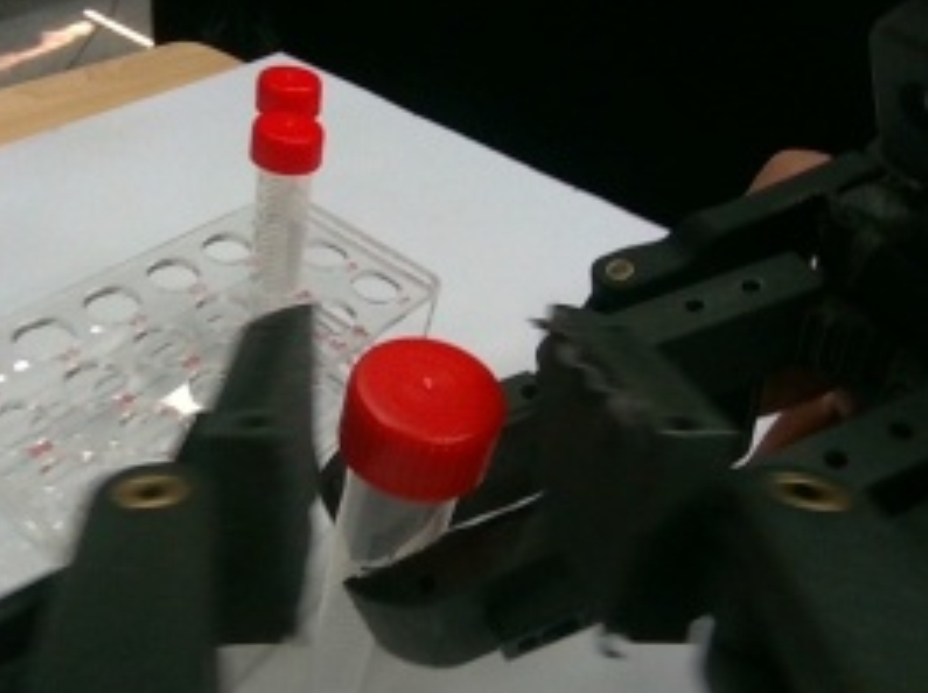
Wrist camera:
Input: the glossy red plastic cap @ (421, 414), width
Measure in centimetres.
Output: Around 2.1 cm across.
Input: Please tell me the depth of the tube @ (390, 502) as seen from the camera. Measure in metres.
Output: 0.101 m, roughly.
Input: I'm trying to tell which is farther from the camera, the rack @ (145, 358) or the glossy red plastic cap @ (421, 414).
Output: Looks like the rack.
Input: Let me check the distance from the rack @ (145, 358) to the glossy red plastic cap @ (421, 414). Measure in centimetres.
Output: ~14.4 cm
